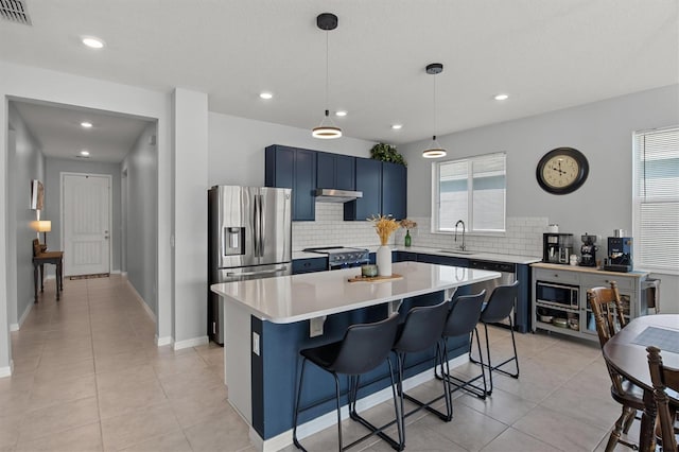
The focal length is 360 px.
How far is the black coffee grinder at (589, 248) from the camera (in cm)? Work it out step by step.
Endpoints: (589, 234), (587, 266)
Real span ≈ 36.7 cm
Span in the image = √((589 − 587)² + (266 − 234)²) = 32 px
Distance = focal length × real span ÷ span in the image = 360 × 36.7 ÷ 32 = 412.9 cm
